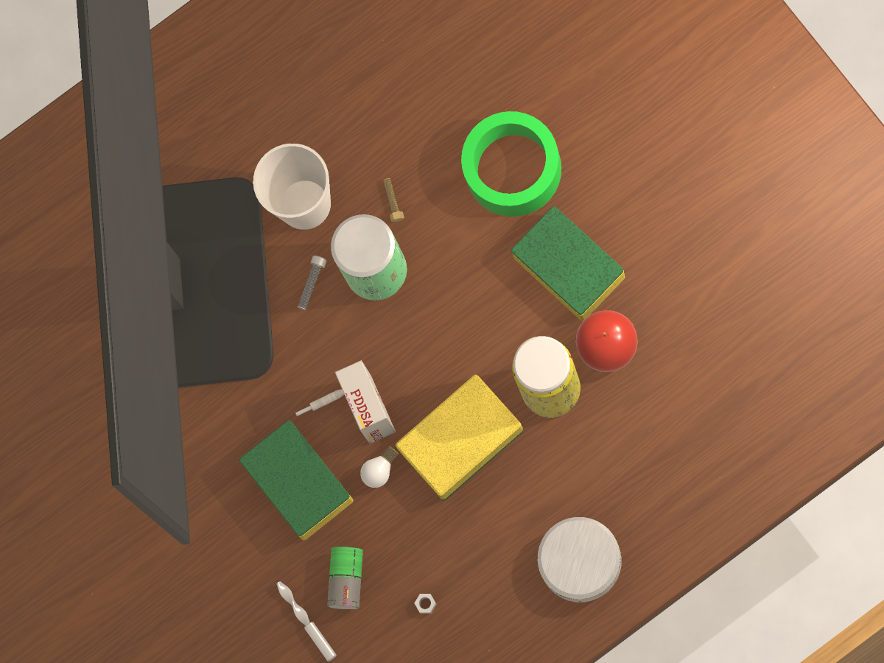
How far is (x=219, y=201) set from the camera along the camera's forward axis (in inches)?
150.16

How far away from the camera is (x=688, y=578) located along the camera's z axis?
3692mm

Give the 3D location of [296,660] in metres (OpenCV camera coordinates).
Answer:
(-0.151, 0.341, 3.716)

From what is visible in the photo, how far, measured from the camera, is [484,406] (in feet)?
12.185

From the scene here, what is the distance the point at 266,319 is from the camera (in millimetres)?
3783

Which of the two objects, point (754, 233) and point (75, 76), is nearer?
point (754, 233)

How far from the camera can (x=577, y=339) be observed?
3.713m

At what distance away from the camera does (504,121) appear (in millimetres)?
3761

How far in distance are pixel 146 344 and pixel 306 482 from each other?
1.058 ft

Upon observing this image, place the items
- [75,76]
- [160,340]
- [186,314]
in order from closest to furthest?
[160,340], [186,314], [75,76]

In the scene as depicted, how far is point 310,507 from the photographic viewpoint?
3.711 metres

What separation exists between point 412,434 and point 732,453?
33.2 centimetres

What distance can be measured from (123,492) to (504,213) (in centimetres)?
67.2

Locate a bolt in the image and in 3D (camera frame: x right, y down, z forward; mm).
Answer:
(311, 281), at (-137, -53, 3785)

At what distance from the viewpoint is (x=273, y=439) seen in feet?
12.235

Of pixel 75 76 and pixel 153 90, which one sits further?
pixel 75 76

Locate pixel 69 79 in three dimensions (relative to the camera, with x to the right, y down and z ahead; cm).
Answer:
(-49.5, -33.5, 475.8)

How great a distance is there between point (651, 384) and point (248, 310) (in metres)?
0.433
